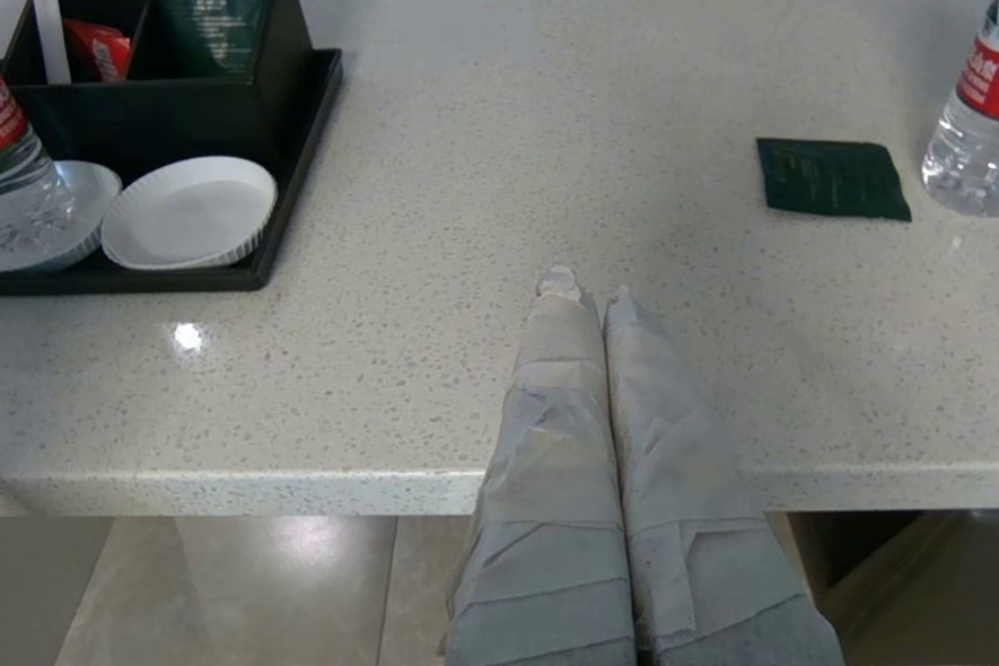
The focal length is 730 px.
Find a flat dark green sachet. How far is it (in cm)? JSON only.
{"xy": [832, 178], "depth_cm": 45.2}
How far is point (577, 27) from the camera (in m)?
0.583
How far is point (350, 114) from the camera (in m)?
0.517
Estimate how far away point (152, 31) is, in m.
0.460
